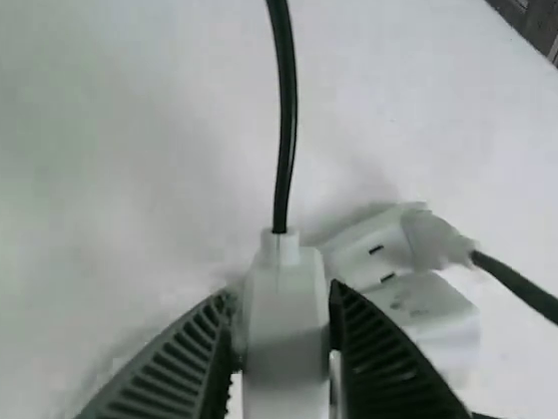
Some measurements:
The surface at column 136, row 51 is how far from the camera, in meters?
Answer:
0.156 m
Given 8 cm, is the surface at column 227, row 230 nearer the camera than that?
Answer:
no
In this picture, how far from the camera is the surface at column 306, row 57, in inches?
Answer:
6.9 in
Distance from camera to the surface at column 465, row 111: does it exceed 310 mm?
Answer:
no
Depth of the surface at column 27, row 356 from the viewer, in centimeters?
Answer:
14.5 cm
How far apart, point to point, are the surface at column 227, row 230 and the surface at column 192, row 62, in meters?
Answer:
0.062 m
